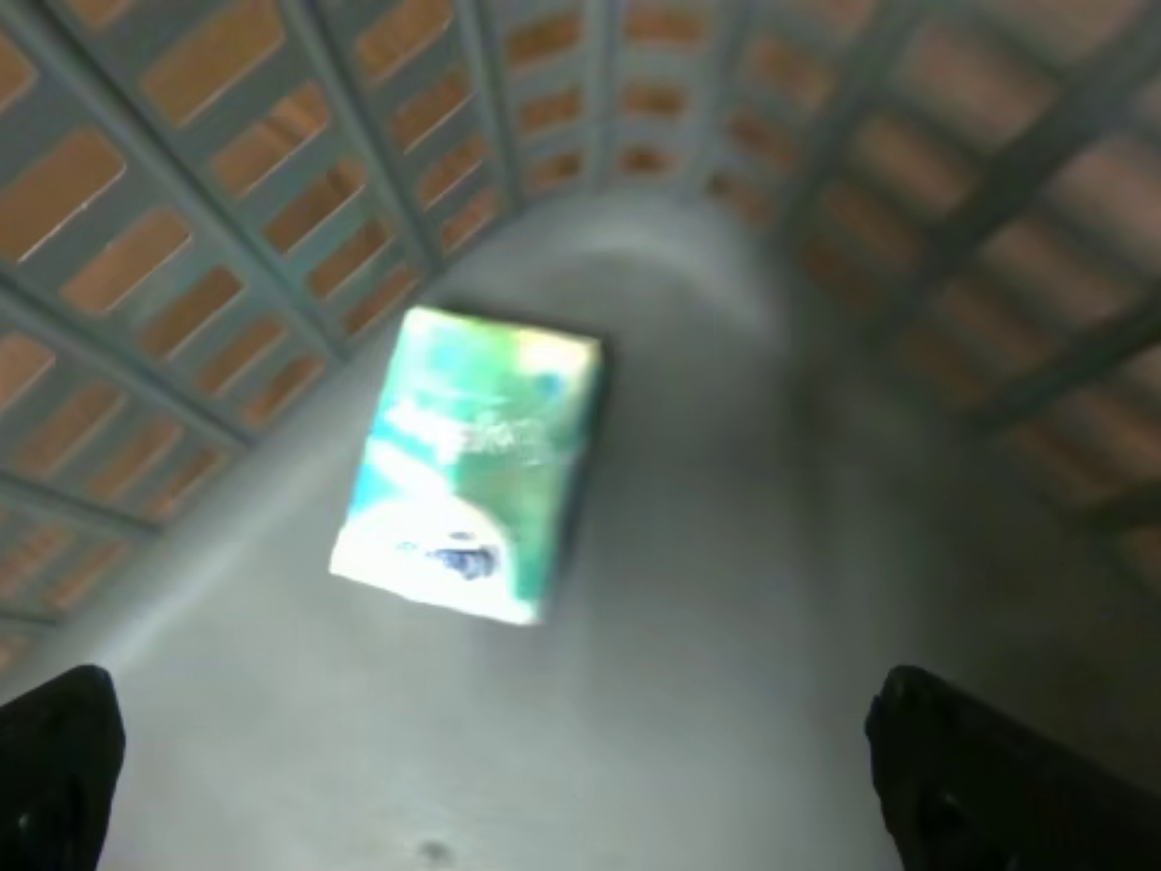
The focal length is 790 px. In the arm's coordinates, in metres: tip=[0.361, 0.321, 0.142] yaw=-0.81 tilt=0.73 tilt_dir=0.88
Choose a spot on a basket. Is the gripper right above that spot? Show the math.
Basket: at (770, 581)
Spot straight below the gripper: (532, 681)
Gap right in the picture ≈ 0.063 m
Gap up in the picture ≈ 0.026 m
Picture right, in the arm's axes = (cos(yaw), sin(yaw)) = (cos(-0.81), sin(-0.81)) = (0.689, -0.724)
Picture up, in the arm's axes = (-sin(yaw), cos(yaw)) = (0.724, 0.689)
Move = gap right · picture right + gap up · picture up = 0.063 · (0.689, -0.724) + 0.026 · (0.724, 0.689) = (0.062, -0.028) m
New position = tip + move = (0.361, 0.321) + (0.062, -0.028) = (0.423, 0.293) m
Length of the move = √(0.062² + (-0.028)²) = 0.068 m
Lined up (within 0.02 m)? 0.068 ≥ 0.02, so no
